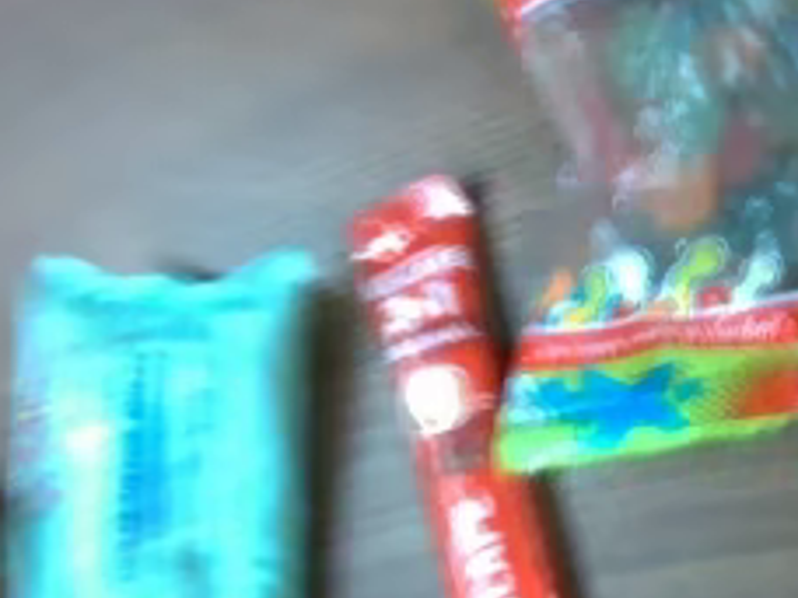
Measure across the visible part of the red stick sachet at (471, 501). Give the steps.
True size ~ 2.6 cm
Endpoints: (429, 512), (530, 486)
Size in pixels = sqrt((530 - 429)**2 + (512 - 486)**2) = 104 px
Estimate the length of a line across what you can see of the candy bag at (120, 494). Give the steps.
True size ~ 7.3 cm
Endpoints: (13, 490), (303, 503)
Size in pixels = sqrt((303 - 13)**2 + (503 - 490)**2) = 290 px
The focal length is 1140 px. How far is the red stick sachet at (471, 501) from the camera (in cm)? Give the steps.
Depth = focal length * true size / size in pixels = 1140 * 2.6 / 104 = 28.5 cm
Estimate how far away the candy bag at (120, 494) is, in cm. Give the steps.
Depth = focal length * true size / size in pixels = 1140 * 7.3 / 290 = 28.7 cm
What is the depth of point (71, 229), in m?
0.337
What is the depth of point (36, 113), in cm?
34.1
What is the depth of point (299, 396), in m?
0.293
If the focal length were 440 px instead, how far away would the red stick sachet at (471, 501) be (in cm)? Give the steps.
Depth = focal length * true size / size in pixels = 440 * 2.6 / 104 = 11.0 cm
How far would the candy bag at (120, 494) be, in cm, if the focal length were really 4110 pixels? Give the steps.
Depth = focal length * true size / size in pixels = 4110 * 7.3 / 290 = 103.5 cm
